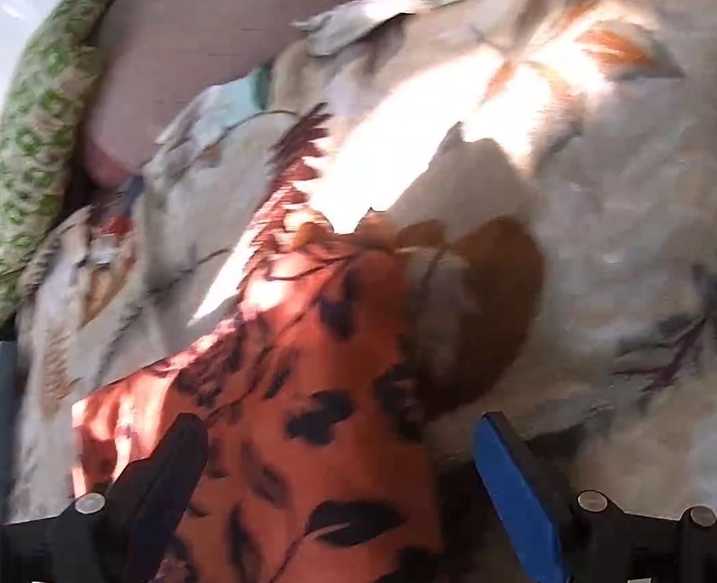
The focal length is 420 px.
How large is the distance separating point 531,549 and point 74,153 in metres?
0.664

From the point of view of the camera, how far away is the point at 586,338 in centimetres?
15.4

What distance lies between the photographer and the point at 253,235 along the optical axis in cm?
30.1

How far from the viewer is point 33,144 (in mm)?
401

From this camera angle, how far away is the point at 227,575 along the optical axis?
5.57 inches

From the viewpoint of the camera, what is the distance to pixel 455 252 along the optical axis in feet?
0.679

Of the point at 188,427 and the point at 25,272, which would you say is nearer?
the point at 188,427

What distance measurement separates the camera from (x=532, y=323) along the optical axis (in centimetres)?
17.1

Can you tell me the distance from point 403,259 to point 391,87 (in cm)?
14.4

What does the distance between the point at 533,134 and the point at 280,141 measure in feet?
0.680

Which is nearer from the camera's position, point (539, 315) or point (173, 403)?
point (539, 315)

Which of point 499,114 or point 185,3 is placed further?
point 185,3

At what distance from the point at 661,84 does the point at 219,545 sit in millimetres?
311

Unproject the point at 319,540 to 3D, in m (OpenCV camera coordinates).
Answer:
(-0.012, 0.084, 0.124)

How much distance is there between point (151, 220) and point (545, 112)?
38.4 cm

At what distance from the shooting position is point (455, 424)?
0.169m

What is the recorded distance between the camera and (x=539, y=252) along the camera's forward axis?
18.0 cm

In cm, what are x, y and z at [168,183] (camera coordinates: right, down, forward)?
(-21.1, -12.2, 42.5)

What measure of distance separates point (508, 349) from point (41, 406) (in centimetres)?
57.3

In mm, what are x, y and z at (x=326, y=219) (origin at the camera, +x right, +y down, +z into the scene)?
(-20, -46, 265)

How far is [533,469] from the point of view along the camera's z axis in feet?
0.266

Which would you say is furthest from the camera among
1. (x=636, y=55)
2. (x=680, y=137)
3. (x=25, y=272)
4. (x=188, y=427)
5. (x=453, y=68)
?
(x=25, y=272)

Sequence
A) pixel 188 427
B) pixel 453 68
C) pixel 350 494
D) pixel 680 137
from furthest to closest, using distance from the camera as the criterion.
pixel 453 68 → pixel 680 137 → pixel 350 494 → pixel 188 427
